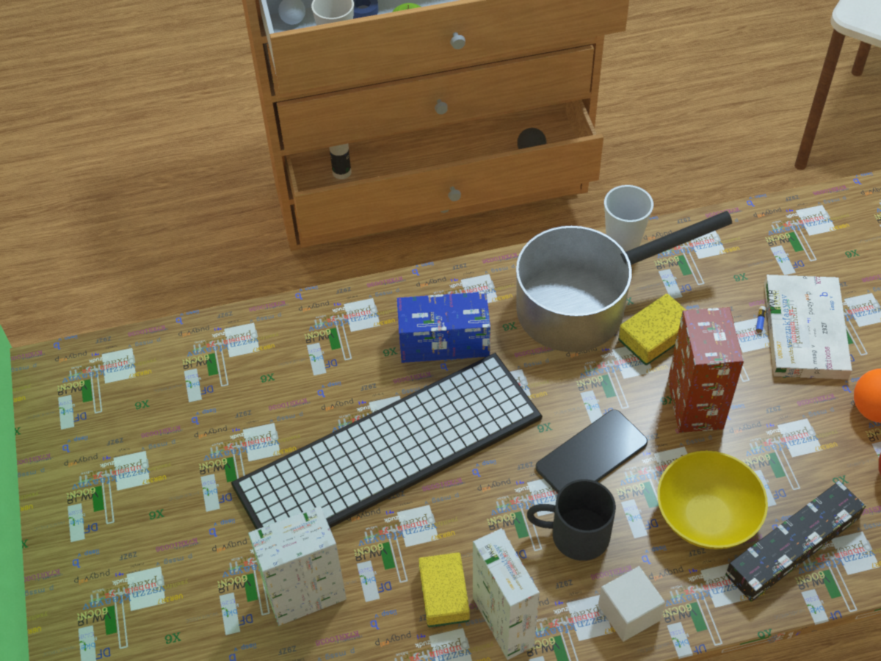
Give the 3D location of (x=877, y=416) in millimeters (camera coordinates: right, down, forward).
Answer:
(616, 122, 1832)

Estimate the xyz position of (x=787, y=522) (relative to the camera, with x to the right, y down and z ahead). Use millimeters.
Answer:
(464, 257, 1738)

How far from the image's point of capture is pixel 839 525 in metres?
1.734

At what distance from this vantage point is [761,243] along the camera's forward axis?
6.792ft

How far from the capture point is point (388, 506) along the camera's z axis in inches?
71.10

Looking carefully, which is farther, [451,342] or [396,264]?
[396,264]

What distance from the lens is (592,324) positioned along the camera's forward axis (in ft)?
6.238

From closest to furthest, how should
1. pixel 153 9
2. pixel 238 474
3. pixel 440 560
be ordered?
pixel 440 560 → pixel 238 474 → pixel 153 9

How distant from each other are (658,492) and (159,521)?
68.6cm

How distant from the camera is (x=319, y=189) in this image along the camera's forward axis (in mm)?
2734

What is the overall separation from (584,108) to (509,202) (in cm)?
30.6

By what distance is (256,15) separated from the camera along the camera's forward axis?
2.480 metres

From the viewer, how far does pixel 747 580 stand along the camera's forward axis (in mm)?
1690

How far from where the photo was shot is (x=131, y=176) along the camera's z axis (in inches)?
125.74

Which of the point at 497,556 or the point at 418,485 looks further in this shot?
the point at 418,485

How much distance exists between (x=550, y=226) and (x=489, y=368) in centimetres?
120.7

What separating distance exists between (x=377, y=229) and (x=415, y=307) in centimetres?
114.8
